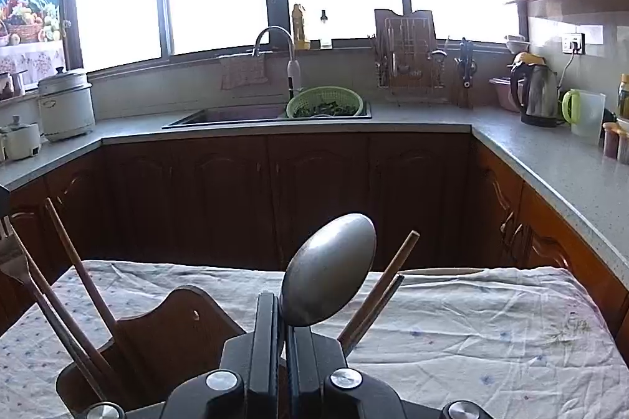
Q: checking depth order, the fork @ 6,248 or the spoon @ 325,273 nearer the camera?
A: It's the spoon.
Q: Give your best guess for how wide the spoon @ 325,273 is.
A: Somewhere near 0.021 m.
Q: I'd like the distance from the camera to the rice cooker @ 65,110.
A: 1.509 m.
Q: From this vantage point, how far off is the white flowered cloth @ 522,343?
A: I'd say 0.344 m.
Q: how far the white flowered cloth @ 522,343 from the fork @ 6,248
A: Best guess: 0.479 m.
